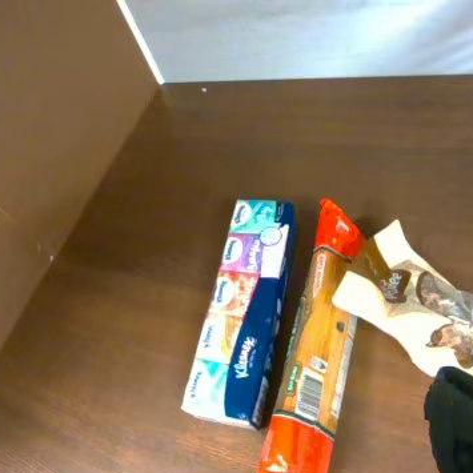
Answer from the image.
**Question:** Find the gripper displacement, left-right and up-down in the camera view, that aligns it with the orange pasta packet at (303, 427).
**Answer:** right by 7.5 centimeters / down by 24.7 centimeters

**Question:** Are the gripper fingertips closer than 17 centimeters to the beige snack packet at (453, 328)? Reply YES or NO.
**Answer:** NO

**Question:** How far should the end effector advance along its axis to be level with the orange pasta packet at (303, 427)?
**Answer:** 20.2 centimeters

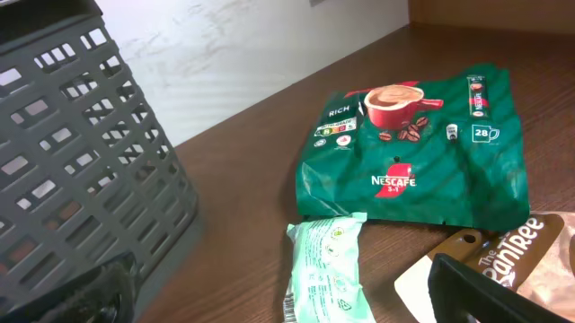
**Question:** Find the gripper displacement, left-right and up-down in the camera view, that aligns it with the pale green packet.
**Answer:** right by 2.8 centimeters / down by 10.7 centimeters

**Question:** How far should the end effector advance along its axis to be level with the pale green packet?
**Answer:** 7.8 centimeters

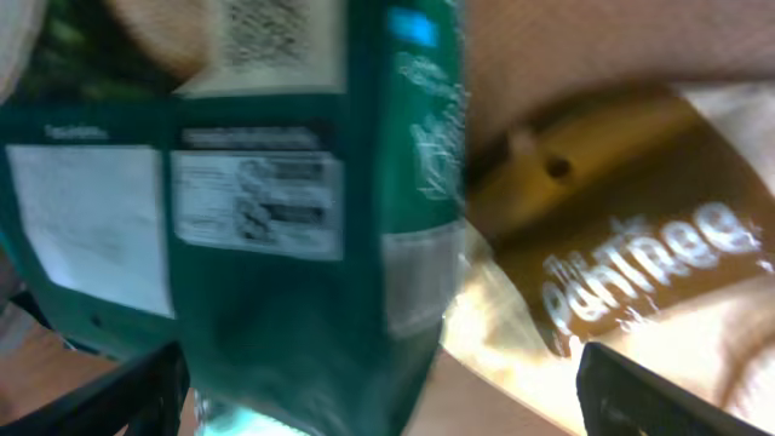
**Question:** Find the gripper displacement, left-right and up-down in the camera view, that aligns it with the packet at (233, 128).
**Answer:** left by 3.3 centimeters / up by 5.3 centimeters

**Question:** How far should the end effector advance along its axis to be level with the packet at (233, 128)?
**Answer:** 1.3 centimeters

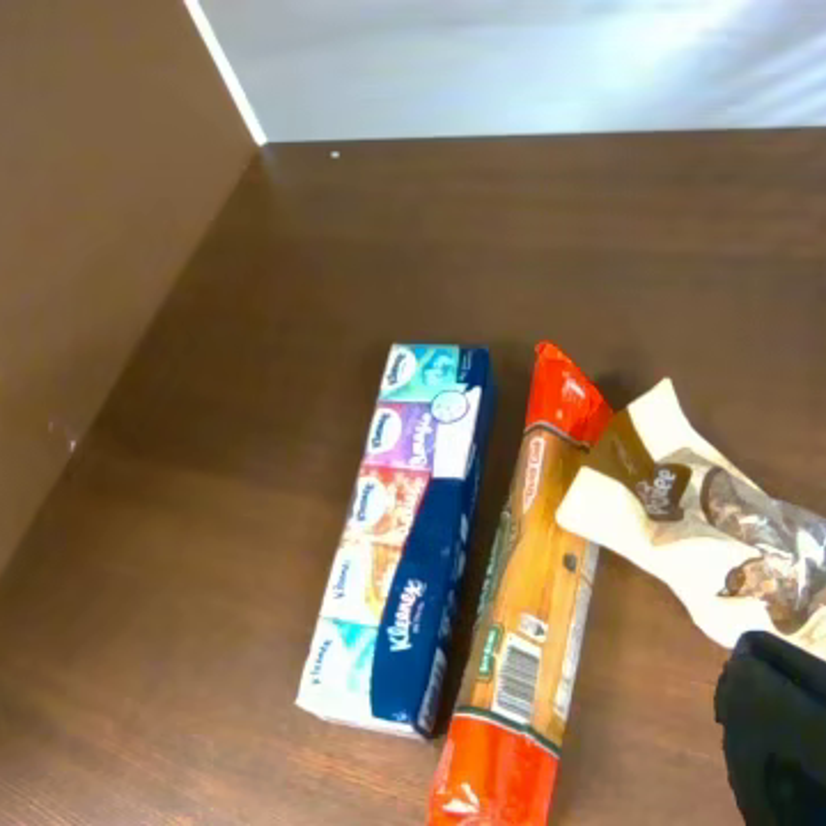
**Question:** Find the gripper displacement, left-right and up-down in the camera view, that aligns it with the packet at (501, 753).
**Answer:** right by 7.2 centimeters / down by 25.2 centimeters

**Question:** How far should the end effector advance along its axis to be level with the packet at (501, 753)?
**Answer:** 19.4 centimeters

